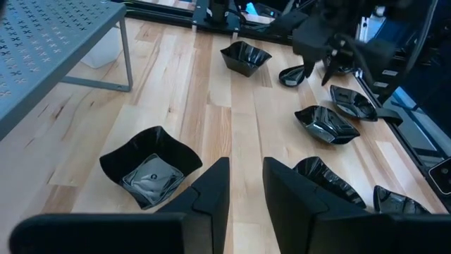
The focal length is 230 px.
* **the wavy plate at (150, 168) L-R distance from jaws:** Left 4.2 inches.
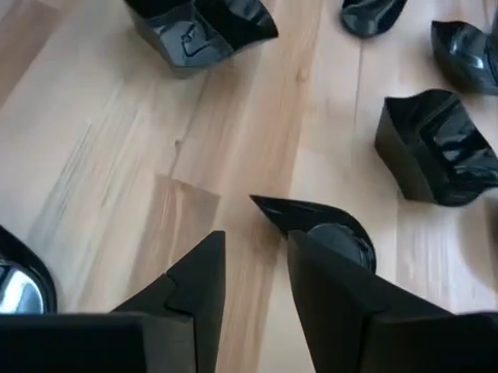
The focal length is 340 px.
* **the teardrop plate at (314, 220) L-R distance from jaws:** Right 1.6 inches.
